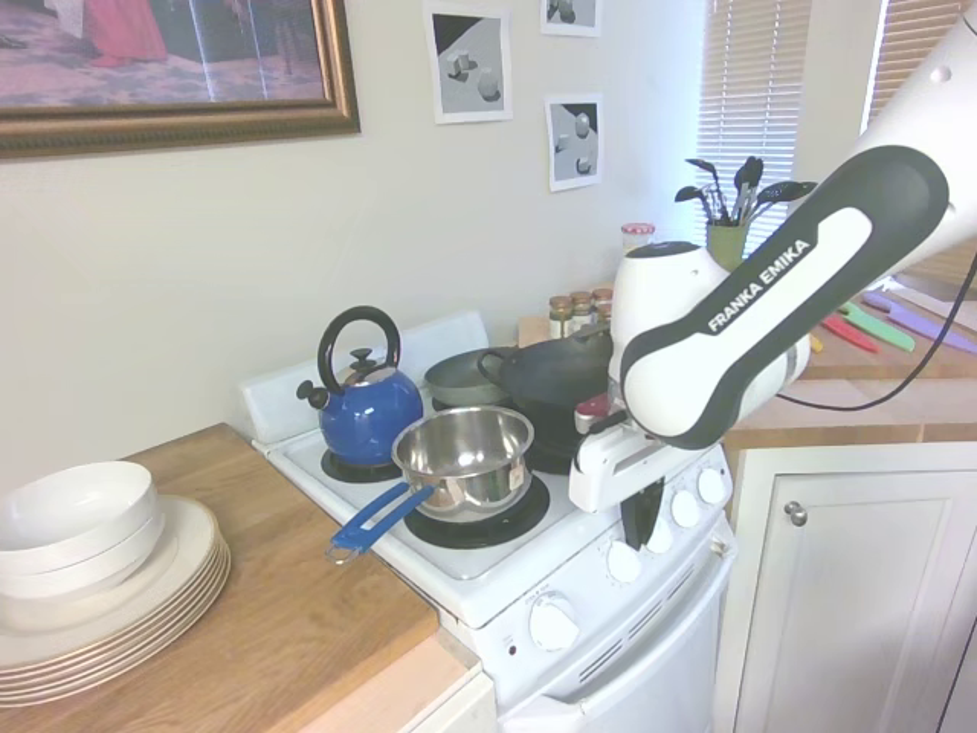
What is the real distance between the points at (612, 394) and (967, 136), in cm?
34.6
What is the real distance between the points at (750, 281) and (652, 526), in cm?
37.9
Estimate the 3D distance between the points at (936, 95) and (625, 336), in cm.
28.8
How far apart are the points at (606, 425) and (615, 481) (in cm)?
6.1
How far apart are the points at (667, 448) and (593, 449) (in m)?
0.108
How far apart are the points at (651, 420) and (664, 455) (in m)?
0.196
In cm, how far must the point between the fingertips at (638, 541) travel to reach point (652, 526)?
2.9
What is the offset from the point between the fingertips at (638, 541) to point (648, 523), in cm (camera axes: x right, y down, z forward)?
0.5, -2.7, -2.0
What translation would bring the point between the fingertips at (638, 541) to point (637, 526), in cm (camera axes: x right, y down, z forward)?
-0.9, -2.5, -2.9
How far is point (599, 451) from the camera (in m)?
0.570
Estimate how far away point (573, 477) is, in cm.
59.6
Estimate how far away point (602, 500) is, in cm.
59.1
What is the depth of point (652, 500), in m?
0.662
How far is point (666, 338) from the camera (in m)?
0.437
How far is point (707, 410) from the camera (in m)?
0.425
